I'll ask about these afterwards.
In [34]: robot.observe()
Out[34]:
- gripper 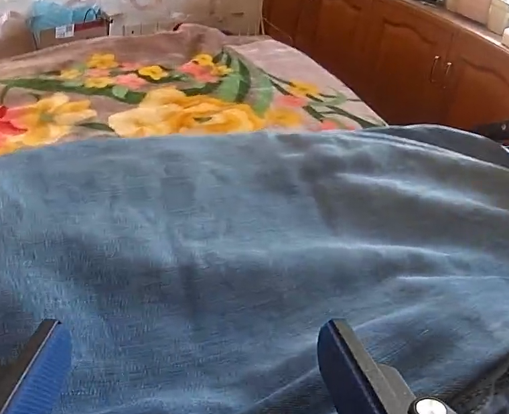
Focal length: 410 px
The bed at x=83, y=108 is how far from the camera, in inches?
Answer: The camera is separated from the bed at x=83, y=108 by 30.9 in.
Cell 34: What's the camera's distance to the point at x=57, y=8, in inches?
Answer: The point at x=57, y=8 appears at a camera distance of 56.5 in.
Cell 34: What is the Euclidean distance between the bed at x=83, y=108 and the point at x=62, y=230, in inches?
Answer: As the crow flies, the bed at x=83, y=108 to the point at x=62, y=230 is 28.9 in.
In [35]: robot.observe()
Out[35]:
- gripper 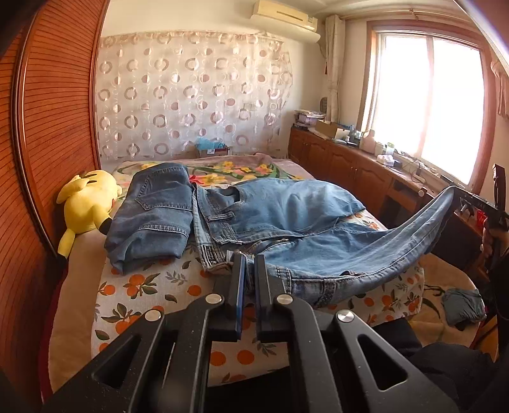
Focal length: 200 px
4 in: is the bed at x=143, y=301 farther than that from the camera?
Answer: Yes.
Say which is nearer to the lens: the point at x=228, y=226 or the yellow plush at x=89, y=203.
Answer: Of the point at x=228, y=226 and the yellow plush at x=89, y=203, the camera is closer to the point at x=228, y=226.
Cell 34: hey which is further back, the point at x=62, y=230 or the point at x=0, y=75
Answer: Comparing the point at x=0, y=75 and the point at x=62, y=230, the more distant object is the point at x=0, y=75.
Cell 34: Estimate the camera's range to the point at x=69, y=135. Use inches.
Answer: From the lens, the point at x=69, y=135 is about 28.0 in away.
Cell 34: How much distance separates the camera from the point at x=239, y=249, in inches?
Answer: In camera coordinates, the point at x=239, y=249 has a depth of 6.3 in.
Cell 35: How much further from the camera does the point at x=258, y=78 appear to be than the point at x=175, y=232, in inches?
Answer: The extra depth of the point at x=258, y=78 over the point at x=175, y=232 is 58.0 in.
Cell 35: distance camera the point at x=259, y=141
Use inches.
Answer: From where the picture was taken, the point at x=259, y=141 is about 86.5 in away.
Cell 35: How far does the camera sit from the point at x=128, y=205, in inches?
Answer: From the look of it, the point at x=128, y=205 is 13.7 in from the camera.
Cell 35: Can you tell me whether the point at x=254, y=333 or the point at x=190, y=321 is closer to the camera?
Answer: Depth-wise, of the point at x=254, y=333 and the point at x=190, y=321, the nearer is the point at x=190, y=321.
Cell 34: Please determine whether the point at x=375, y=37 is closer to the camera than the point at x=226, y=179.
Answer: No.
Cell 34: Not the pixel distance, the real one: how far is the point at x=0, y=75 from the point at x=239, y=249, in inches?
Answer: The direct distance between the point at x=0, y=75 and the point at x=239, y=249 works out to 39.0 in.
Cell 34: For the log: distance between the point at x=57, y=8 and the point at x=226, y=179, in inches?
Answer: The real-world distance between the point at x=57, y=8 and the point at x=226, y=179 is approximately 66.2 in.
